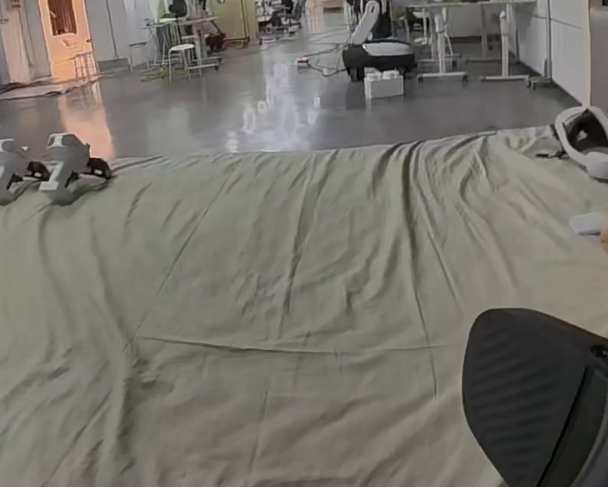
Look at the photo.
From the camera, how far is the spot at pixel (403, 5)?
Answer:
367.0 centimeters
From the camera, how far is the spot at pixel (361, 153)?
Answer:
116.6 centimeters
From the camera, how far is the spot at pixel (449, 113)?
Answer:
296.3 centimeters
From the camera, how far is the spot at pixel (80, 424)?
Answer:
46.8 centimeters
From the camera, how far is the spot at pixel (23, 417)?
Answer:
46.5 centimeters
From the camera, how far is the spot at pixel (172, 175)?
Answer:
115.2 centimeters
